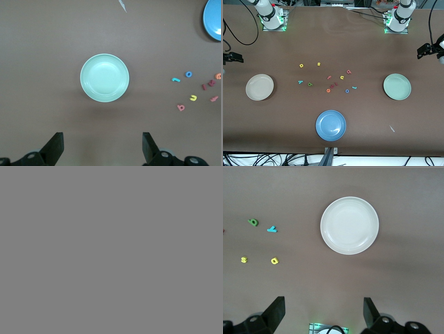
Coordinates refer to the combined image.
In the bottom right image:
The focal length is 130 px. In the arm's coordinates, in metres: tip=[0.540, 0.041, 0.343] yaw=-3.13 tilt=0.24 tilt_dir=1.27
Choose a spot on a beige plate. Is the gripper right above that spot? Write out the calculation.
Beige plate: at (349, 224)
Spot straight below the gripper: (337, 236)
Error right in the image: about 0.043 m
Error up in the image: about 0.040 m
Image right, in the arm's axes = (cos(yaw), sin(yaw)) = (cos(-3.13), sin(-3.13)) = (-1.000, -0.012)
Image up, in the arm's axes = (-sin(yaw), cos(yaw)) = (0.012, -1.000)
Move = error right * image right + error up * image up = 0.043 * (-1.000, -0.012) + 0.040 * (0.012, -1.000) = (-0.043, -0.041) m
Target = tip + move = (0.540, 0.041) + (-0.043, -0.041) = (0.497, 0.000) m
Length of the move = sqrt((-0.043)^2 + (-0.041)^2) = 0.059 m
Lined up (within 0.02 m)? 0.059 >= 0.02, so no
